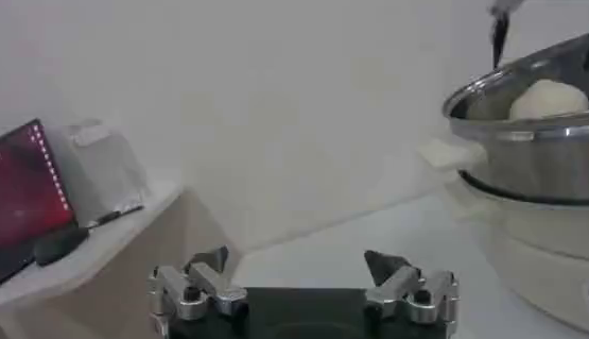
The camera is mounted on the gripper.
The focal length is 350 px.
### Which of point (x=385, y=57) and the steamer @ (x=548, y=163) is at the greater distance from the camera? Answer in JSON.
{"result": "point (x=385, y=57)"}

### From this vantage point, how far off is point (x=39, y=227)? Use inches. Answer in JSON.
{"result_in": 29.7}

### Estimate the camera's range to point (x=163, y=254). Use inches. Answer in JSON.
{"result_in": 32.6}

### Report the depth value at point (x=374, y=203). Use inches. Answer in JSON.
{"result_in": 28.9}

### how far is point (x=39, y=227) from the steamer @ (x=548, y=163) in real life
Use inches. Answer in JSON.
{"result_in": 35.9}

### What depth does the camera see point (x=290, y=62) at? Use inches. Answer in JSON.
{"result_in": 26.0}

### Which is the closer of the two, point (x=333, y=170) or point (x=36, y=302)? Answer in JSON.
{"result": "point (x=36, y=302)"}

